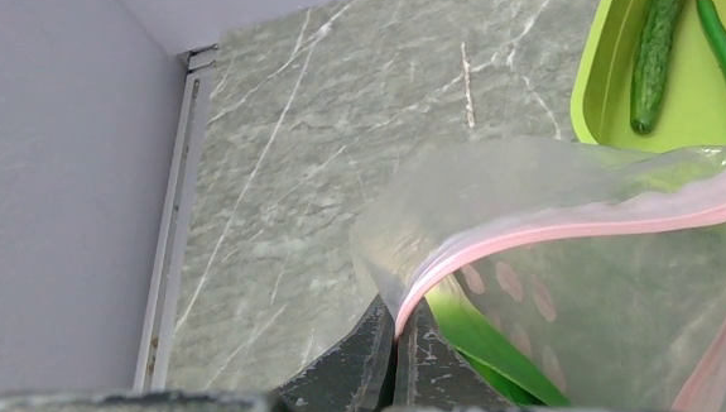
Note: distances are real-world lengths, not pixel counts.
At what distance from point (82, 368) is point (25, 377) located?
50 mm

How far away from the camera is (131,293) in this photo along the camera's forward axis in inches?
21.26

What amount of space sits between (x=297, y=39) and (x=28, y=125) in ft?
0.888

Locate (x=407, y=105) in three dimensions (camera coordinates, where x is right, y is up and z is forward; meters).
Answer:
(0.043, 0.093, 0.514)

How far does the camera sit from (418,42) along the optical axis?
21.69 inches

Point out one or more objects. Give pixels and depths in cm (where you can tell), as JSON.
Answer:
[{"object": "lime tray", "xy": [701, 95], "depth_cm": 40.4}, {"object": "cucumber", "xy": [664, 25], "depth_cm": 41.0}, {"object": "clear zip-top bag", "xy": [601, 297]}, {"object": "pink zipper", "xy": [601, 224]}]

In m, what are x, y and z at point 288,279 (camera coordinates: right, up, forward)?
(-0.061, -0.062, 0.465)

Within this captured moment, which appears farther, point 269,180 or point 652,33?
point 269,180

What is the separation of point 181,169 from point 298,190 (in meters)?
0.166

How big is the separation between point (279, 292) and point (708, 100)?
37.7 centimetres

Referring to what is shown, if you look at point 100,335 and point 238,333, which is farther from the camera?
point 100,335

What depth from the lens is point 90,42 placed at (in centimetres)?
57.6

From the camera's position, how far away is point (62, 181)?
0.501m

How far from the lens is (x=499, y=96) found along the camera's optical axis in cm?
48.1

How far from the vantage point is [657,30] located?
410 millimetres

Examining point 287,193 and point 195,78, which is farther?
point 195,78

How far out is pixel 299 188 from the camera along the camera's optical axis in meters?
0.510

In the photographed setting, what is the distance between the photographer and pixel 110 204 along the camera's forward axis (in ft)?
1.787
